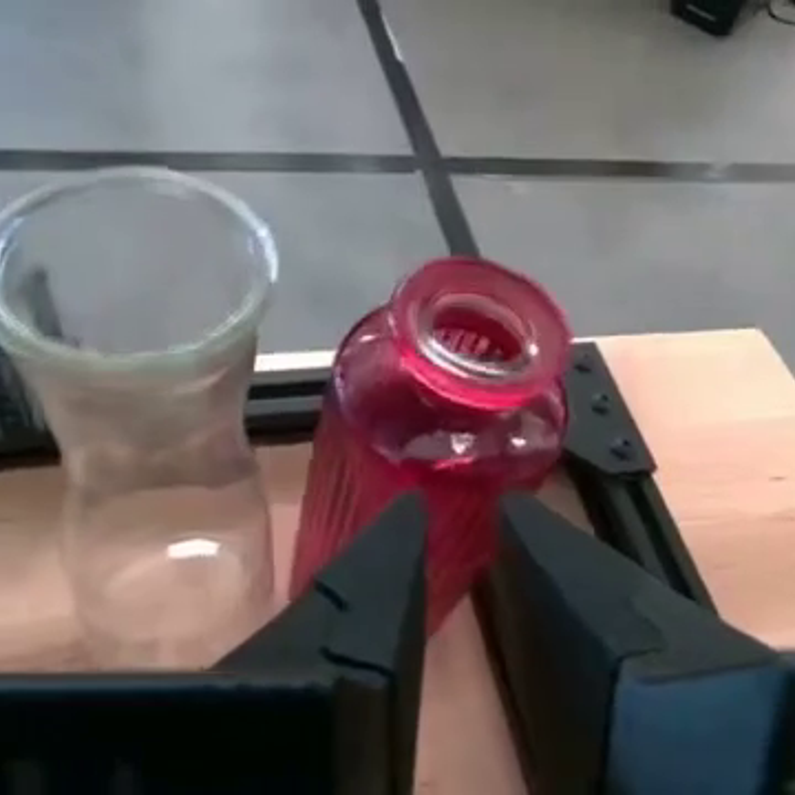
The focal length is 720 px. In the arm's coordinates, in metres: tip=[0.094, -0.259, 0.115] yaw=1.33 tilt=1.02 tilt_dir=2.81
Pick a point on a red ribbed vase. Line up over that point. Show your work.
Red ribbed vase: pixel (433, 420)
Spot straight below the gripper: (367, 728)
Gap right in the image ~ -0.001 m
Gap up in the image ~ 0.026 m
Image right, in the arm's axes = (cos(yaw), sin(yaw)) = (cos(1.33), sin(1.33)) = (0.238, 0.971)
Image up, in the arm's axes = (-sin(yaw), cos(yaw)) = (-0.971, 0.238)
Move = gap right * image right + gap up * image up = -0.001 * (0.238, 0.971) + 0.026 * (-0.971, 0.238) = (-0.025, 0.005) m
New position = tip + move = (0.094, -0.259) + (-0.025, 0.005) = (0.069, -0.254) m
Distance to move = sqrt((-0.025)**2 + 0.005**2) = 0.025 m
Lined up already (within 0.02 m)? 0.025 >= 0.02, so no
